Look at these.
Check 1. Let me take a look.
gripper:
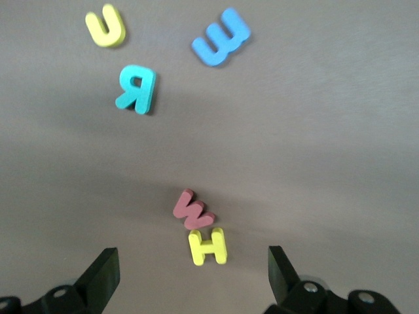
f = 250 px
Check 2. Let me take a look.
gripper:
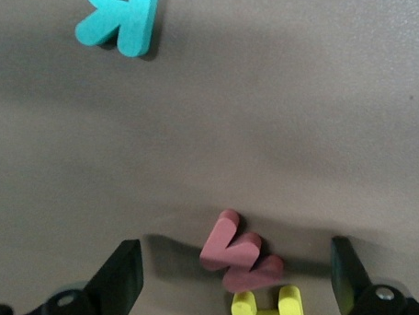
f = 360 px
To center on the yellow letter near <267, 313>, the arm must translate right.
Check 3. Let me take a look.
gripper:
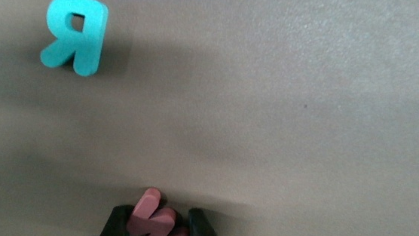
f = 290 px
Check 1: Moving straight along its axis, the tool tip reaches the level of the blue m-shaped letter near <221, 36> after 0.03m.
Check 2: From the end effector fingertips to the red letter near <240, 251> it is 0.02m.
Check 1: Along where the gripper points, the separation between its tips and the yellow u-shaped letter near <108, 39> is 0.04m.
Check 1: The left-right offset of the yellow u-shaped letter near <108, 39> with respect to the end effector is 0.06m to the left.
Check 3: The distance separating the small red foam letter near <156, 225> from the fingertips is 0.02m.
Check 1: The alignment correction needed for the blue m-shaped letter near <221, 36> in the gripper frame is 0.02m to the right and 0.14m up.
